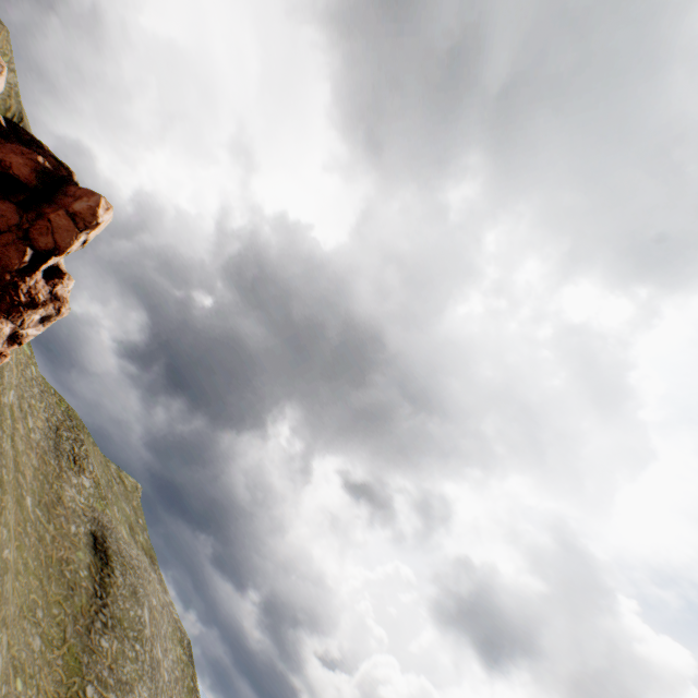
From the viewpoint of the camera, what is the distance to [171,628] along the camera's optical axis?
4019cm

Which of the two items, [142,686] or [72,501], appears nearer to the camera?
[142,686]

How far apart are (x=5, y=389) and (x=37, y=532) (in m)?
11.5

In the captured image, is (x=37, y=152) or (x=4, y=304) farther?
(x=37, y=152)

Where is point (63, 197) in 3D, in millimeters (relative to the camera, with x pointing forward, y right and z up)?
(19953, -16305, 8636)

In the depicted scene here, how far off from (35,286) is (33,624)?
60.8ft

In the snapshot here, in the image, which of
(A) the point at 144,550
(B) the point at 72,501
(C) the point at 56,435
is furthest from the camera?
(A) the point at 144,550

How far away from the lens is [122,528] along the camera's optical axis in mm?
40250

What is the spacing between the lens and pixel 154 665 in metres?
29.8

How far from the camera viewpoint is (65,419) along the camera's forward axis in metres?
39.5

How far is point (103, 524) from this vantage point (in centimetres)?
3412

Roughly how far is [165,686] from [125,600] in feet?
36.0

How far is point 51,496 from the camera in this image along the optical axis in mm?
28094

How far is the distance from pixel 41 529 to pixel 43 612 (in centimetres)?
596

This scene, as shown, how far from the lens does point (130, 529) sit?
159ft

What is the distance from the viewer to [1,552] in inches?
626

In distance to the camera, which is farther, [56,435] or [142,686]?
[56,435]

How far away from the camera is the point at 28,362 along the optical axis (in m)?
34.8

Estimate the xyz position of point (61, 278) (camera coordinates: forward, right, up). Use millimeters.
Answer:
(21453, -17665, 4324)

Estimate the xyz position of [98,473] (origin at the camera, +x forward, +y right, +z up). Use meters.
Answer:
(40.78, -29.25, -14.59)

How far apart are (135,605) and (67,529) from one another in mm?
8899

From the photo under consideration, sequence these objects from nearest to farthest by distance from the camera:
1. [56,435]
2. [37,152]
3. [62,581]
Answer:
[37,152] → [62,581] → [56,435]

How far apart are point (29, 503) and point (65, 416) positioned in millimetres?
19358
